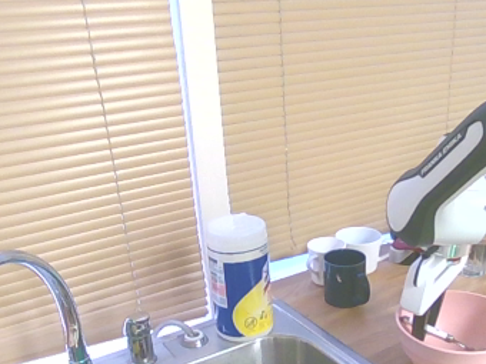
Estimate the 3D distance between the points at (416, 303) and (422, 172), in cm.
22.5
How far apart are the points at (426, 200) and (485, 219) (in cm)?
9.3
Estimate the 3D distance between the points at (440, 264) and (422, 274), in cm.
4.4
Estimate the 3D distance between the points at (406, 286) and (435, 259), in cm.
6.1
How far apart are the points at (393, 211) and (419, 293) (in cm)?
15.3
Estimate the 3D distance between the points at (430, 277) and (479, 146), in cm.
27.0
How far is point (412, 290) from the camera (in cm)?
81.8
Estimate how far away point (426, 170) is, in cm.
66.6
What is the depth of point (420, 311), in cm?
82.5
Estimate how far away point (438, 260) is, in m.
0.83
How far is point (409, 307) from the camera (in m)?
0.83
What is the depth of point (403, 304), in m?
0.83
